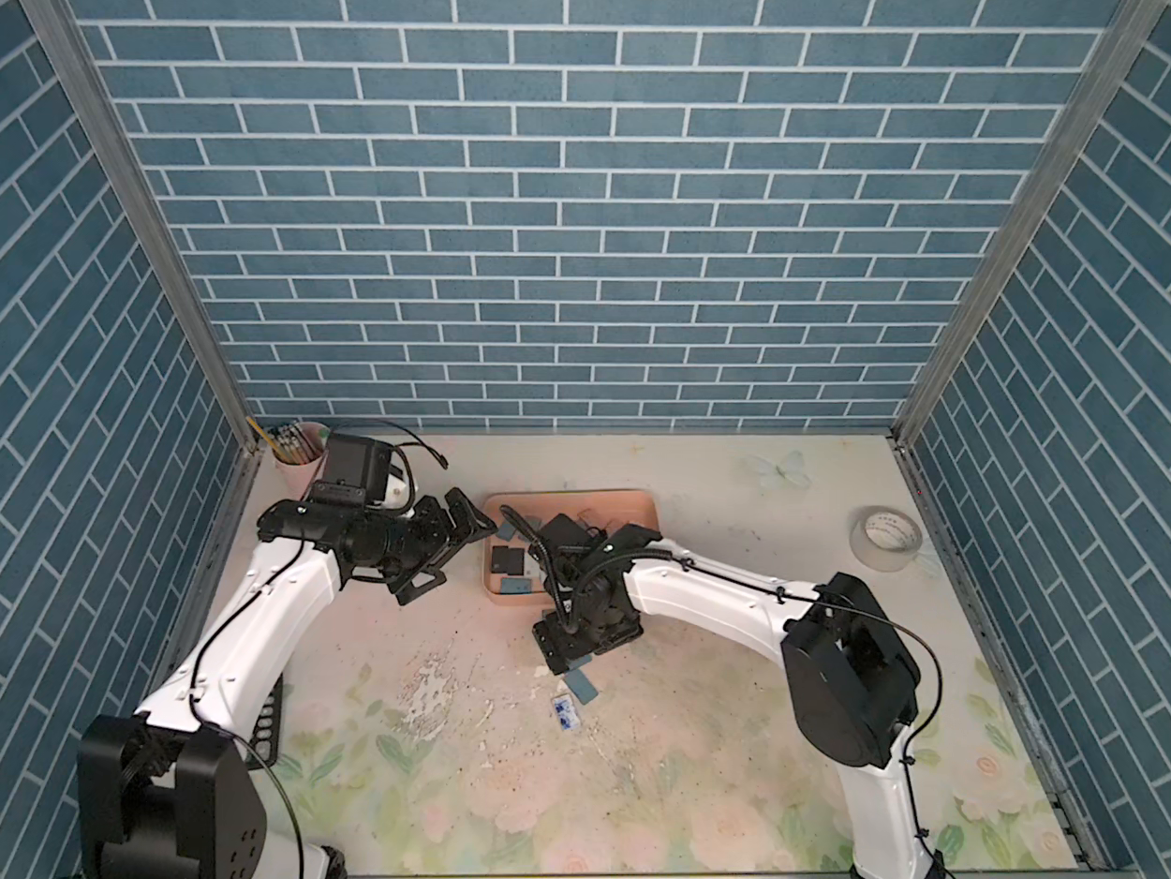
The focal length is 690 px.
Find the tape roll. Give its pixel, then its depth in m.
(884, 538), 1.101 m
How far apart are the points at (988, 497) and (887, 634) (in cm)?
64.4
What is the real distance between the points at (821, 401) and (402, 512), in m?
0.834
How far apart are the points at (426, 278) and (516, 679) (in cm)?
60.0
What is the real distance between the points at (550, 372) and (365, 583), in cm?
58.1
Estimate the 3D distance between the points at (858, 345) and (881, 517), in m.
0.287
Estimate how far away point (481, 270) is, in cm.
102.8
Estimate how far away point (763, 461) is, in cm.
119.8
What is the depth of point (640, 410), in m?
1.249
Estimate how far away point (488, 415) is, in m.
1.254
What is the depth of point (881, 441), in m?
1.237
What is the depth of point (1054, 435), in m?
0.913
